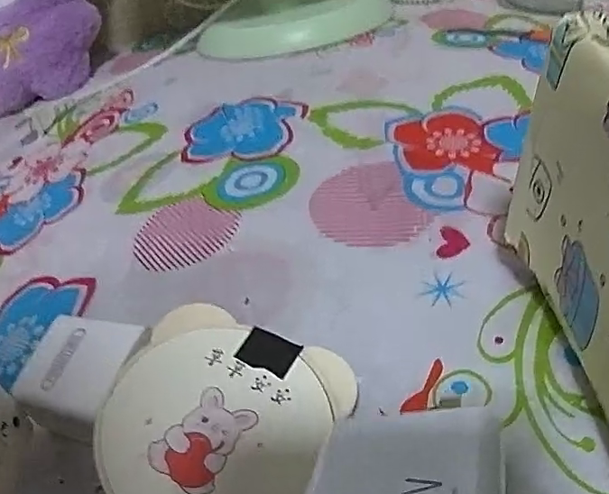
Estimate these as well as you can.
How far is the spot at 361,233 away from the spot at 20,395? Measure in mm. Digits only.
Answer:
148
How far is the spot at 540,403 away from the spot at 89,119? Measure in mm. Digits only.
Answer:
386
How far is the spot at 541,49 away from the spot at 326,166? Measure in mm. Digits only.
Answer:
213
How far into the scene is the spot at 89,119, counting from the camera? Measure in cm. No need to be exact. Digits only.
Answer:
41
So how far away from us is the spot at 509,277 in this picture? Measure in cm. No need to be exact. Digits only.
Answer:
20
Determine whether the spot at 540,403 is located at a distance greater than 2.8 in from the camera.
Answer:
yes
